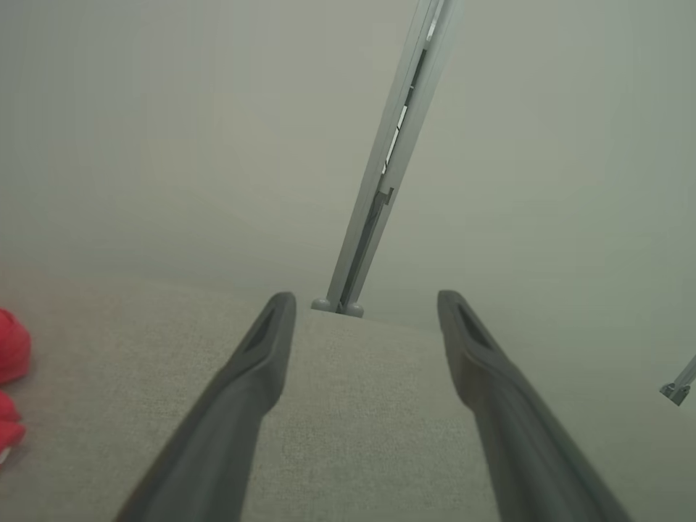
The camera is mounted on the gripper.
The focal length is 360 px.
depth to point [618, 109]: 64.0 centimeters
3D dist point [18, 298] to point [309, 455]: 29.6 centimeters
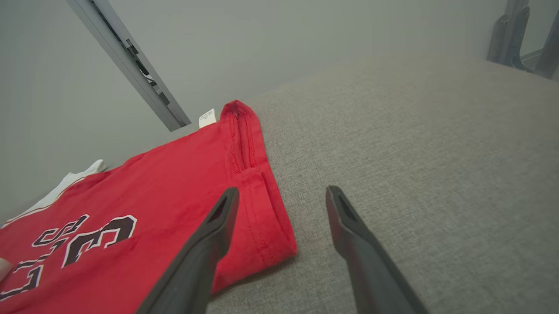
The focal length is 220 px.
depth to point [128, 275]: 15.1 centimeters
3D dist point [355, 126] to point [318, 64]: 46.9 centimeters
